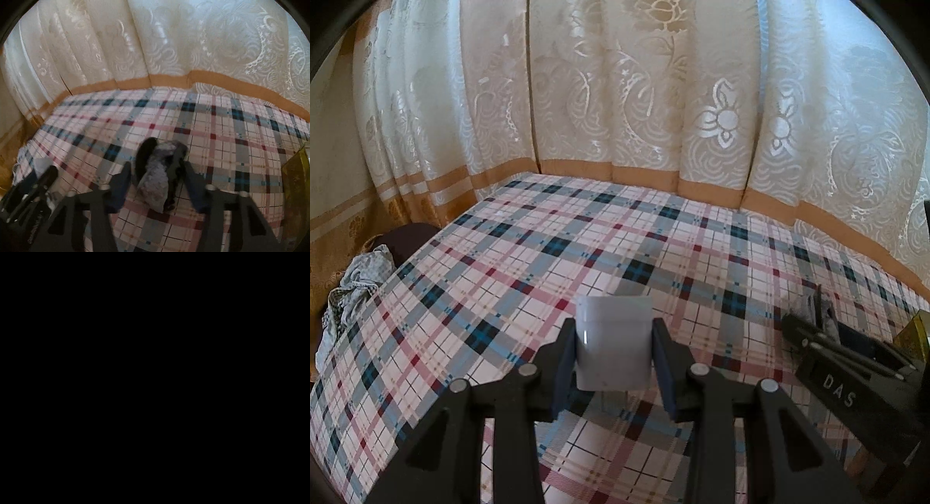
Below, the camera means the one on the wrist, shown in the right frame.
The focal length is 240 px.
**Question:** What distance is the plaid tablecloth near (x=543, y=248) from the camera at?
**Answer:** 22.2 centimeters.

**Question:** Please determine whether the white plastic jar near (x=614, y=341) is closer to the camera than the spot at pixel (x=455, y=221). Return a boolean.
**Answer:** True

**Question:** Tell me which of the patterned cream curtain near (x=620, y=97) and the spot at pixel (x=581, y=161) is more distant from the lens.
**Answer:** The spot at pixel (x=581, y=161).

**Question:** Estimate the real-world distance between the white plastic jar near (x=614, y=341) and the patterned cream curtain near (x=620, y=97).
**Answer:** 27.7 centimeters.

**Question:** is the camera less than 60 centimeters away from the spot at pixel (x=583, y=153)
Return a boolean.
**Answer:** True

